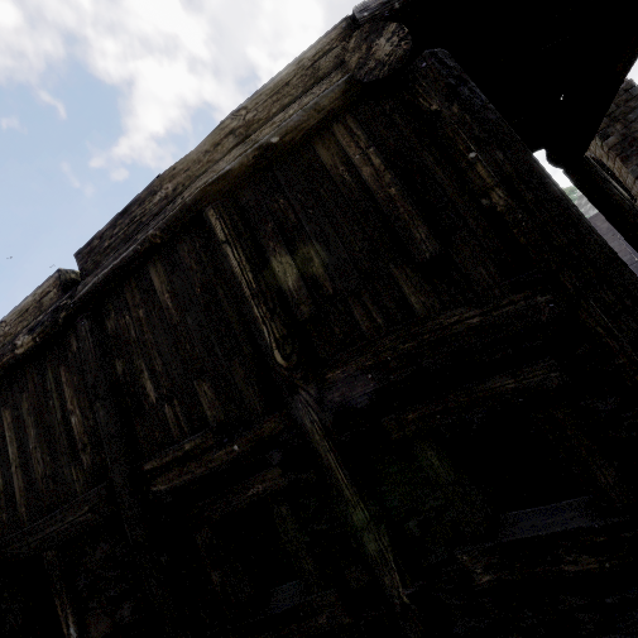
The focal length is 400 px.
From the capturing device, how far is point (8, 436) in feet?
18.5

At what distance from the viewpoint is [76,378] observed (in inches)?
201

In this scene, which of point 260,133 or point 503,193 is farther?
point 260,133

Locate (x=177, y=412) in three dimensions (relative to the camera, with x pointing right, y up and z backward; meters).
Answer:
(-1.56, -1.02, -4.39)

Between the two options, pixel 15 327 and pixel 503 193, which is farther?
pixel 15 327

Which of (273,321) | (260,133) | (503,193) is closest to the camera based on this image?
(503,193)

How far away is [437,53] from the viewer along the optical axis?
340 centimetres

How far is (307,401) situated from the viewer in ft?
12.0

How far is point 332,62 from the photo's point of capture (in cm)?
385

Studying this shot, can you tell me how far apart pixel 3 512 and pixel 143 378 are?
3234mm

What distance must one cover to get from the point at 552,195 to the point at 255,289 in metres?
2.59

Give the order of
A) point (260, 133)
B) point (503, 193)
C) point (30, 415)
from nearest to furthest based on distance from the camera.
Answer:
point (503, 193), point (260, 133), point (30, 415)

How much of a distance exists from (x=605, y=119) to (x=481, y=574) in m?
20.8

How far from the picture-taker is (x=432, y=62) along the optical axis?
336cm

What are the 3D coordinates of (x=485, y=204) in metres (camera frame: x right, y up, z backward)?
(1.31, 0.91, -3.23)

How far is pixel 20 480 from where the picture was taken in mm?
5418

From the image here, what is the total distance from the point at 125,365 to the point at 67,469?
166 centimetres

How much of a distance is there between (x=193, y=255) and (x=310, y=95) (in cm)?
202

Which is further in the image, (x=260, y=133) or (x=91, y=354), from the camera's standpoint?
(x=91, y=354)

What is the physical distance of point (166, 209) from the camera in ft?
15.1

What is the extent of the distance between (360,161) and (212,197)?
1.65 metres

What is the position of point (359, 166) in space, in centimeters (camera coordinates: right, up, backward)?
(36, 138, -366)

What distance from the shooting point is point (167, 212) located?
4548 mm
